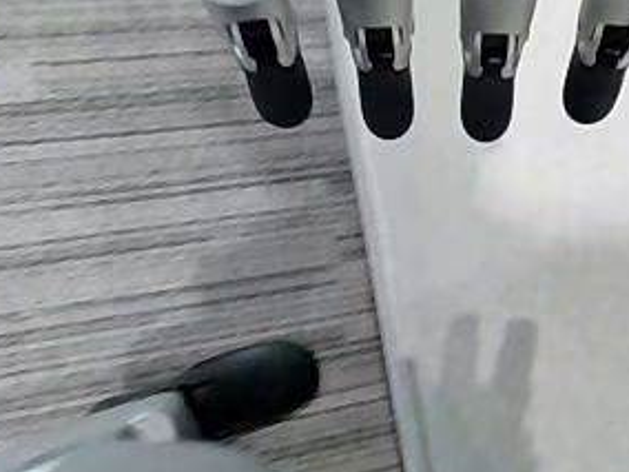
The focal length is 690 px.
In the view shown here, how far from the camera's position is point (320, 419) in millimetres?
593

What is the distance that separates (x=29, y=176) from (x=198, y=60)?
0.158 meters

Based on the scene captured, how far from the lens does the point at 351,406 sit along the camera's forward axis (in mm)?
595

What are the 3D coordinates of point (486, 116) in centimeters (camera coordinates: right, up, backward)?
(4.3, 3.1, -17.4)

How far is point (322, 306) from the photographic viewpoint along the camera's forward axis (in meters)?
0.604

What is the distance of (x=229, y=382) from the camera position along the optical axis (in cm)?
59.3

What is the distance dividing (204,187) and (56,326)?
0.155 meters

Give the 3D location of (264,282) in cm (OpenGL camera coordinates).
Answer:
(-3.9, -3.9, -60.5)

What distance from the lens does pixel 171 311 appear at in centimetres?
60.1

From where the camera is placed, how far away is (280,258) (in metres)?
0.608

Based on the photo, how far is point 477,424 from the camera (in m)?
0.213

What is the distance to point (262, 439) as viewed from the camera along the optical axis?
0.589 m

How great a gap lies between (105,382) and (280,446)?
143mm

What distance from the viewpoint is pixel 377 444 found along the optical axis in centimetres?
59.3

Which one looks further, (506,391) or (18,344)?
(18,344)

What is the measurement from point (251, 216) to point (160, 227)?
0.070m

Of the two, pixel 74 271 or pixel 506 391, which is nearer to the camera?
pixel 506 391

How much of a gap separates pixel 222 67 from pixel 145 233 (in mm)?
152

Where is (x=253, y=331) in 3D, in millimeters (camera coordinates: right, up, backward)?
(-48, -80, -600)

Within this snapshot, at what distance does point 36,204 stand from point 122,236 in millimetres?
66
